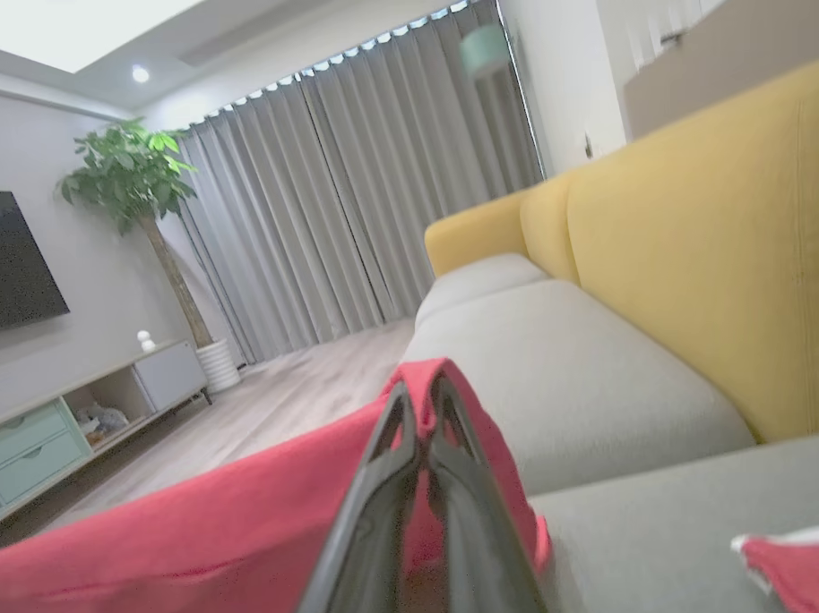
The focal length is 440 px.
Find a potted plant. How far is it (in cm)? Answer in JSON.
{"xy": [126, 180], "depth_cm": 280.5}
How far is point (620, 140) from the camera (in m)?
1.599
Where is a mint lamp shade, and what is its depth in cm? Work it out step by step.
Position in the image: (485, 52)
Edge pixels: (461, 59), (507, 43)
Apparent span = √((507 - 461)² + (59 - 43)²) = 49 px
Actual span ≈ 28.9 cm
Distance = focal length × actual span / apparent span = 440 × 28.9 / 49 = 259.5 cm
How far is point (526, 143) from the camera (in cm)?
329.0
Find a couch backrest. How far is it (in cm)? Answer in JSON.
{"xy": [780, 226], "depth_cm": 43.5}
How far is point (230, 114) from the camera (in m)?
3.470
